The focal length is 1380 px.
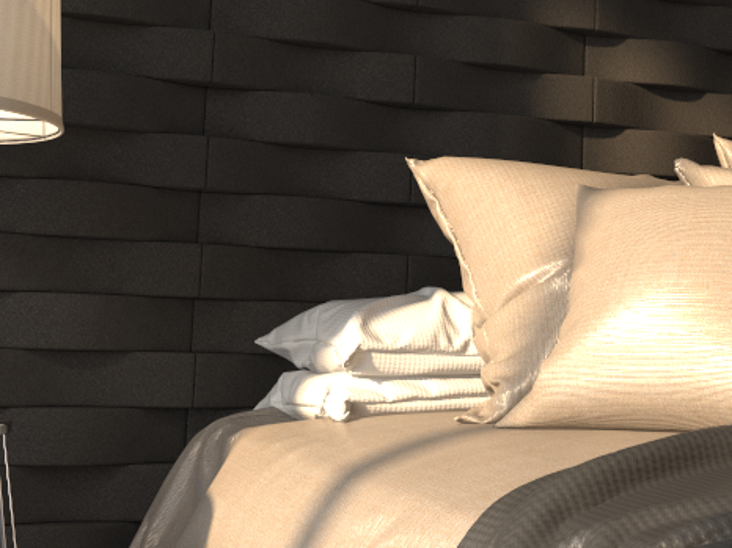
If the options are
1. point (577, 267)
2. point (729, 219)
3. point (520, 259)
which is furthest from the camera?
point (520, 259)

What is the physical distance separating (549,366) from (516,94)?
113 cm

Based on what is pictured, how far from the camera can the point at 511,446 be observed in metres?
1.72

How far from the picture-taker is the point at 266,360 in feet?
8.72

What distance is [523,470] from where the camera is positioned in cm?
154

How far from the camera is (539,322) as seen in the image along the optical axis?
2.05 metres

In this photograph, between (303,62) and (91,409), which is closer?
(91,409)

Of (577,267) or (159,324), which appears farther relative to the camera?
(159,324)

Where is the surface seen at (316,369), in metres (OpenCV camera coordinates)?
(-0.08, 0.17, 2.50)

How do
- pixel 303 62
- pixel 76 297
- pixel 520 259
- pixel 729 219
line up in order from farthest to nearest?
pixel 303 62, pixel 76 297, pixel 520 259, pixel 729 219

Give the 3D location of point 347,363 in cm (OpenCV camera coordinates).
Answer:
(-3, 14, 219)

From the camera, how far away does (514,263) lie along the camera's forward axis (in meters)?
2.15

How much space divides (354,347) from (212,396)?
1.62ft

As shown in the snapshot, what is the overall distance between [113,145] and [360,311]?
2.05ft

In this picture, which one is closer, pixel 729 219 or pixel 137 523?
pixel 729 219

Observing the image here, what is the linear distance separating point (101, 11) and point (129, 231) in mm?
400

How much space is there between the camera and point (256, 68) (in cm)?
266

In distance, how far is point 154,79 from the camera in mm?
2613

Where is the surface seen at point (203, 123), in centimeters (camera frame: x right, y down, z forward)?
(-30, -29, 266)

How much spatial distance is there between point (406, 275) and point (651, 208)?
2.87ft

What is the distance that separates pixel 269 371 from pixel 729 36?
4.12 feet

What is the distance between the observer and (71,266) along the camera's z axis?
2.56m

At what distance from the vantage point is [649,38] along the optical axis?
295 centimetres
